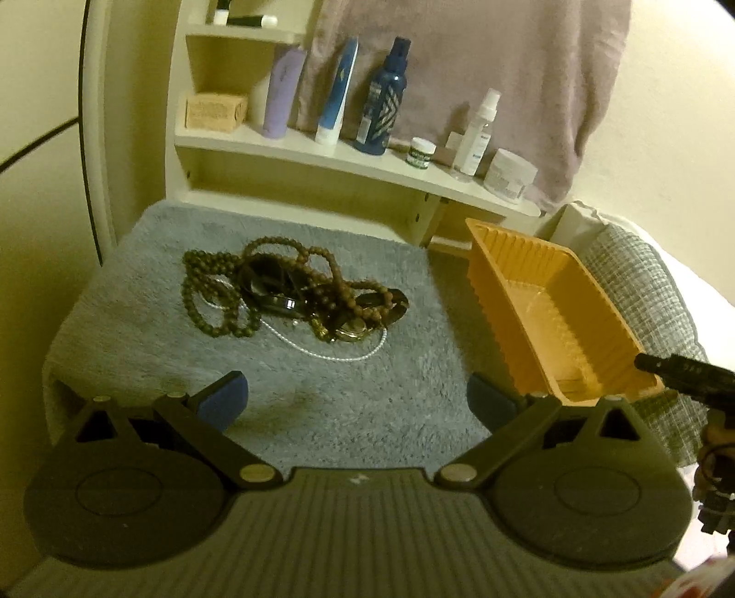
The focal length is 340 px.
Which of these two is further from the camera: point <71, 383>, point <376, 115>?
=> point <376, 115>
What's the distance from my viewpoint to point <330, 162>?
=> ~357 mm
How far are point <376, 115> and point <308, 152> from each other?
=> ~91 mm
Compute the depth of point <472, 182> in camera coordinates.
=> ~427 mm
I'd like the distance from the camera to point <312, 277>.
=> ~293 mm
